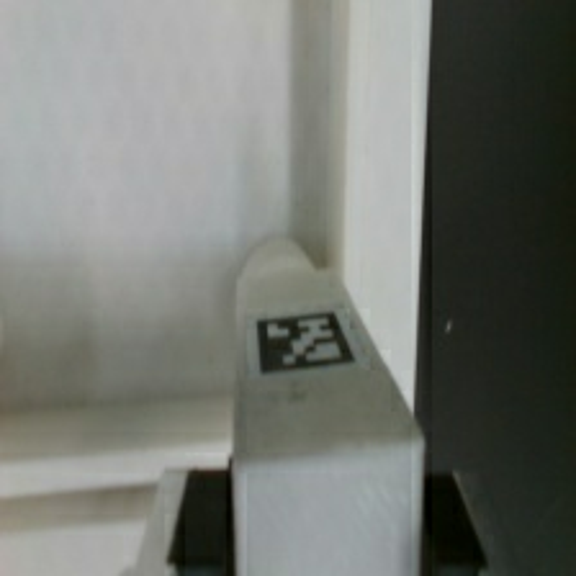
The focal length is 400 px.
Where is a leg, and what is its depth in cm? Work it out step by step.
Pixel: (320, 387)
Opposite edges: (235, 407), (407, 407)
Span in the image = 407 - 235 = 172 px
True span ≈ 2.8 cm
Depth = focal length * true span / span in the image = 400 * 2.8 / 172 = 6.5 cm
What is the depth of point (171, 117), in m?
0.144
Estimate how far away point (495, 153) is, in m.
0.169
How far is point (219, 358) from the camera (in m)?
0.156
